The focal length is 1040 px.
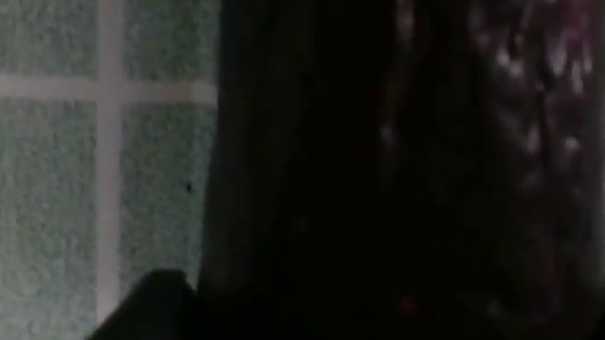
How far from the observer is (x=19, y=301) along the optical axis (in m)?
0.133

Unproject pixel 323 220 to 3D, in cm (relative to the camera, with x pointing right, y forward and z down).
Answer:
(0.2, 9.0, 0.4)

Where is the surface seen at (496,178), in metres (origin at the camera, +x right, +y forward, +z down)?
(0.016, 0.088, 0.001)

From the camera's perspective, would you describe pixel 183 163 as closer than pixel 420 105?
No

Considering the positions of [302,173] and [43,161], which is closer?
[302,173]

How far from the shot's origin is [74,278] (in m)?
0.132

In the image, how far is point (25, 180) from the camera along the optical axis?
0.128m

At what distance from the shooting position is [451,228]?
0.289ft

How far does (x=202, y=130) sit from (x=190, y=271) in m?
0.018

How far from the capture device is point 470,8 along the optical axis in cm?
8.4

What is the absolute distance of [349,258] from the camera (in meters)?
0.090

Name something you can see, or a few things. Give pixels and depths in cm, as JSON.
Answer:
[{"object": "loose eggplant", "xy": [409, 10], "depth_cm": 8.4}]

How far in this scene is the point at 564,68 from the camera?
8.8 centimetres

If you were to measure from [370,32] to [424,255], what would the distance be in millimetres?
20

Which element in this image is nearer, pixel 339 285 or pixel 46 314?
pixel 339 285

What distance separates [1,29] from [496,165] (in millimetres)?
63

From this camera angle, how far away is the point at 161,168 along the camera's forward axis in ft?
0.416
